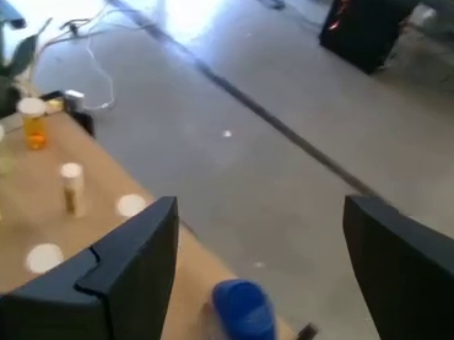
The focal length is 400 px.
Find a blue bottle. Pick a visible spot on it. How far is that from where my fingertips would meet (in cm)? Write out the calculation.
Where the fingertips would meet: at (267, 211), depth ≈ 10.9 cm
Blue bottle: at (244, 317), depth ≈ 29.4 cm
Ahead = object depth - fingertip depth = 29.4 - 10.9 = 18.5 cm
Right of the fingertips ≈ 0.1 cm
Down from the fingertips ≈ 11.0 cm
Straight-line distance = √(ahead² + right² + down²) = √(18.5² + 0.1² + 11.0²) = 21.5 cm
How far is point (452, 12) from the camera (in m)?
2.579
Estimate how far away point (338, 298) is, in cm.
152.0
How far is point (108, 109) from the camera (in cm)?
198.2
